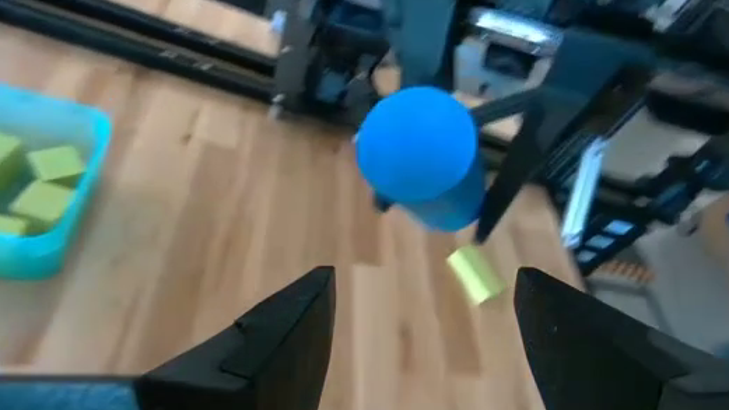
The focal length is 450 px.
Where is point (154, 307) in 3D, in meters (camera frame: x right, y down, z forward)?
(-0.158, 0.077, 0.351)

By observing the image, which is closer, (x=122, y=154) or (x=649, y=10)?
(x=649, y=10)

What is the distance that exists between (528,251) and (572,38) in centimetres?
43.1

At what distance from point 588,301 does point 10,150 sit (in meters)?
0.414

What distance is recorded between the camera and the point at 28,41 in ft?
1.540

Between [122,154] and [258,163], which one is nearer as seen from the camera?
[122,154]

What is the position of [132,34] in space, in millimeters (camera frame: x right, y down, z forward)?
(-257, -189, 518)

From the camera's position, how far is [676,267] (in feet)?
6.562

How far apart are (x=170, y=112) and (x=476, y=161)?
437 millimetres

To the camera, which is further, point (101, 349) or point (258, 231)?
point (258, 231)

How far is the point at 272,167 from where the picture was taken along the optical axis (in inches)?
19.26

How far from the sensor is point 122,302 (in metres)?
0.344

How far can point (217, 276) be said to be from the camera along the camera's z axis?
0.386 metres

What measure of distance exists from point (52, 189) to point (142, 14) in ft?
0.928

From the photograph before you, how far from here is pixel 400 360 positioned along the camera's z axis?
1.309ft

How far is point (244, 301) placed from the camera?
380 millimetres

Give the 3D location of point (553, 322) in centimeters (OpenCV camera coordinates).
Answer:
(3.6, 2.2, 8.4)

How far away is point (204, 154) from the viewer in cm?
46.5

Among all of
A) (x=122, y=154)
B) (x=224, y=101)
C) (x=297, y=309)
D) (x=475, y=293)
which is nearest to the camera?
(x=297, y=309)

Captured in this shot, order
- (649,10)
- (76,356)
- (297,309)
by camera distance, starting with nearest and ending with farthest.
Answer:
(297,309)
(649,10)
(76,356)

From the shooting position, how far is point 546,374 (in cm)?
8.7

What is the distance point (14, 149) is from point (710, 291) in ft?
7.729

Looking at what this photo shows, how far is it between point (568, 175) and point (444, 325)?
1.167 feet
